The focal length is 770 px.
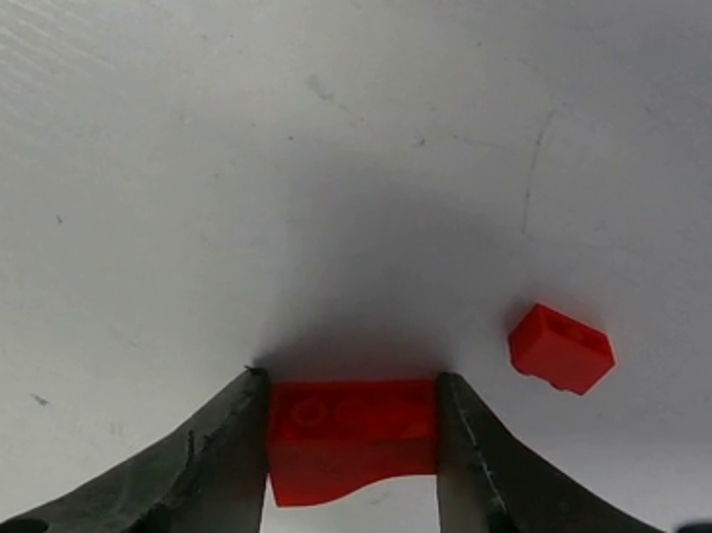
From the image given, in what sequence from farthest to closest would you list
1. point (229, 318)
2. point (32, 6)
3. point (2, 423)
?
point (2, 423) > point (229, 318) > point (32, 6)

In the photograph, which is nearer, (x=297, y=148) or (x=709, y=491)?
(x=297, y=148)

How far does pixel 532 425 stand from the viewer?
0.502 feet

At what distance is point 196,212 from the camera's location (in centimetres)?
12.6

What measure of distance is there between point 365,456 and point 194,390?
36mm

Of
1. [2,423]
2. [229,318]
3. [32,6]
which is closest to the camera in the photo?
[32,6]

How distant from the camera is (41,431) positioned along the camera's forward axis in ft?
0.526

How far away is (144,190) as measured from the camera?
0.124m

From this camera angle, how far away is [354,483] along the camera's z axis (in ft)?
0.491

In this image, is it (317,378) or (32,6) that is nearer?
(32,6)

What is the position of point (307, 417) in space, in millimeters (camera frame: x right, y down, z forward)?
(-9, 29, 143)

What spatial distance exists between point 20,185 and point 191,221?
1.09 inches

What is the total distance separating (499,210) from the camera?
0.123 metres

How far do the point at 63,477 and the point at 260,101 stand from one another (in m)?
0.104

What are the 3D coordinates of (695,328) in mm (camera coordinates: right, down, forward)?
(62, 11, 136)

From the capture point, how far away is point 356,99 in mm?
113

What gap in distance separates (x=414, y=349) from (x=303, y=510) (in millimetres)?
56

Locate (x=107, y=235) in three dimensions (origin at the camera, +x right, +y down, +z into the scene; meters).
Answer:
(-0.042, -0.005, 0.130)

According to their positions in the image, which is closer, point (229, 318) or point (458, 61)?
point (458, 61)

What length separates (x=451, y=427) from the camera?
0.120 metres

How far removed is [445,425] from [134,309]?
6.0cm

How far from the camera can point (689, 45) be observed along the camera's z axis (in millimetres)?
106

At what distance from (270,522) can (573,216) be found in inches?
4.05
